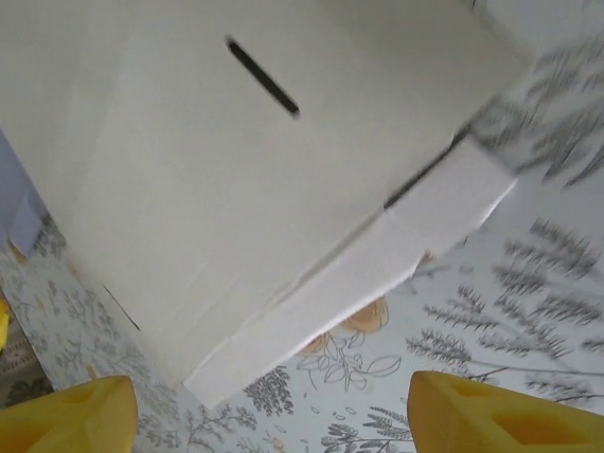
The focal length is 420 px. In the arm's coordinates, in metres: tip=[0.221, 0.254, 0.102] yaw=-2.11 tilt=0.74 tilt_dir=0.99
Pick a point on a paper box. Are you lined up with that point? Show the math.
Paper box: at (216, 138)
Spot straight below the gripper: (431, 259)
Offset right in the image ~ -0.110 m
Offset up in the image ~ 0.034 m
Image right, in the arm's axes = (cos(yaw), sin(yaw)) = (cos(-2.11), sin(-2.11)) = (-0.513, -0.858)
Image up, in the arm's axes = (-sin(yaw), cos(yaw)) = (0.858, -0.513)
Move = offset right * image right + offset up * image up = -0.110 * (-0.513, -0.858) + 0.034 * (0.858, -0.513) = (0.086, 0.077) m
Target = tip + move = (0.221, 0.254) + (0.086, 0.077) = (0.307, 0.331) m
Distance to move = sqrt(0.086**2 + 0.077**2) = 0.115 m
Lined up (within 0.02 m)? 0.115 >= 0.02, so no
